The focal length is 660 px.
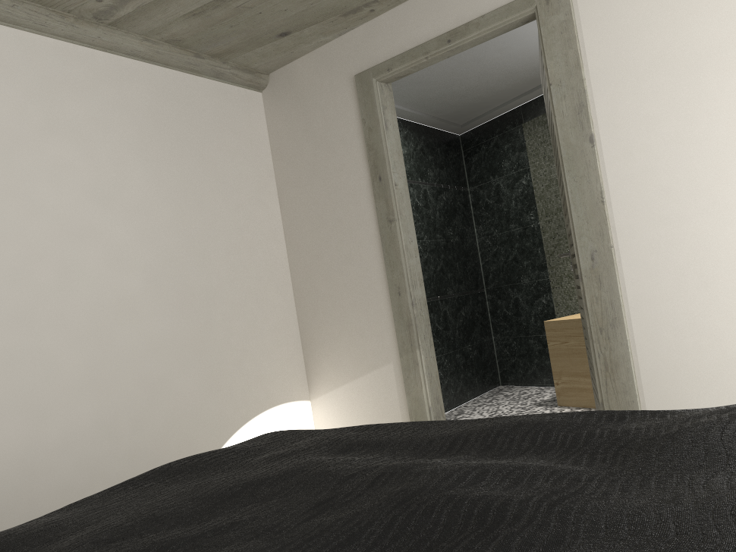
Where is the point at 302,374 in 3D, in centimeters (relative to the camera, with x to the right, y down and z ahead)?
(-44, 68, 468)

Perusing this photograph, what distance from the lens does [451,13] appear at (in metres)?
3.58

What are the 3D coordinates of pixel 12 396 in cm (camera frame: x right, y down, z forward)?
(-154, 53, 320)

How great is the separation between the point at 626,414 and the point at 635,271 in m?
1.73

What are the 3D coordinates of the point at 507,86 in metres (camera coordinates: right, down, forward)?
(1.24, -1.69, 5.79)

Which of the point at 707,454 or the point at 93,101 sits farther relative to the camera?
the point at 93,101

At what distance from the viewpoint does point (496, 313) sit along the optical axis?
278 inches

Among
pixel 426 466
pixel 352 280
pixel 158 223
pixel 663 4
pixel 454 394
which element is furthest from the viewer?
pixel 454 394

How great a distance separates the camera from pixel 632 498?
857mm

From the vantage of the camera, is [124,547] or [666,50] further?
[666,50]

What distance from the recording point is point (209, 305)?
4.14 m

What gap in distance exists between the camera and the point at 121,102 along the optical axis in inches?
153

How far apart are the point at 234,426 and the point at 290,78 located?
2.28 meters

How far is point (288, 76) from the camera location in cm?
458

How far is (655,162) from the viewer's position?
9.44 ft

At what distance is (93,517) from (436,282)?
5124mm

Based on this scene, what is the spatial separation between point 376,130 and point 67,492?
8.08 feet

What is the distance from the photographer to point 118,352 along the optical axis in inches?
143

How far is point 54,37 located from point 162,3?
0.57 metres

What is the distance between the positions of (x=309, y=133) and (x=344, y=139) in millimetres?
328

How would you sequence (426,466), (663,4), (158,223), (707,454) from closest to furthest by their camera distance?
1. (707,454)
2. (426,466)
3. (663,4)
4. (158,223)

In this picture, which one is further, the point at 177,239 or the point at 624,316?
the point at 177,239

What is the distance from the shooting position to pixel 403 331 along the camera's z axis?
4.01 m
